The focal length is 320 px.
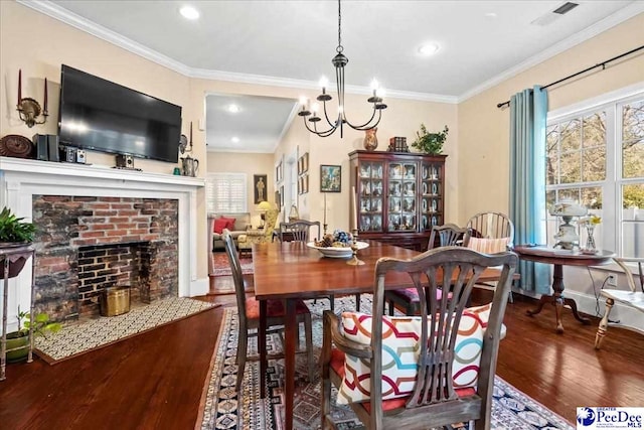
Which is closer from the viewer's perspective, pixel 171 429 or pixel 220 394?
pixel 171 429

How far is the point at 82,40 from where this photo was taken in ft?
9.62

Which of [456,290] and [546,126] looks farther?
[546,126]

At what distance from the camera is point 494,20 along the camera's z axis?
285 cm

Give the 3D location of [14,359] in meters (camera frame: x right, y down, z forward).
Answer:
(-2.08, 0.97, 2.14)

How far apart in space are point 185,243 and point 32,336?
1.76m

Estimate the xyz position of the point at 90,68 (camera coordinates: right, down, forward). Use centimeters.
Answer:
(-220, -138, 300)

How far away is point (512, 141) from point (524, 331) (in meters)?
2.20

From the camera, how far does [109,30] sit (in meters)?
3.04

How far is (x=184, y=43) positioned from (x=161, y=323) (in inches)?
110

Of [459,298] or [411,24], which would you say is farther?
[411,24]

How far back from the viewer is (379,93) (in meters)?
2.27

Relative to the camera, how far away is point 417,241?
14.6 feet

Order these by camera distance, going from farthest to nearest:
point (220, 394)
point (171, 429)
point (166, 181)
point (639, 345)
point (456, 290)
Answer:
point (166, 181) → point (639, 345) → point (220, 394) → point (171, 429) → point (456, 290)

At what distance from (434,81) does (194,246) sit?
3779 mm

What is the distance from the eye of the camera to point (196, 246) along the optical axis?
156 inches

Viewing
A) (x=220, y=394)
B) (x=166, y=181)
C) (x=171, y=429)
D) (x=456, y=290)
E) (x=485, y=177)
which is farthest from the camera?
(x=485, y=177)

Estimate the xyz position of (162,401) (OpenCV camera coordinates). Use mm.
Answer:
(-881, 1028, 1745)

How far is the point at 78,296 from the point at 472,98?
211 inches

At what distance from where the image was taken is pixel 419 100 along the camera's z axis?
4750 millimetres

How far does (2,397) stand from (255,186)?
7.37m

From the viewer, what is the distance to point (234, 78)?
403 centimetres

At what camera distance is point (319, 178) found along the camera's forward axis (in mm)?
4402
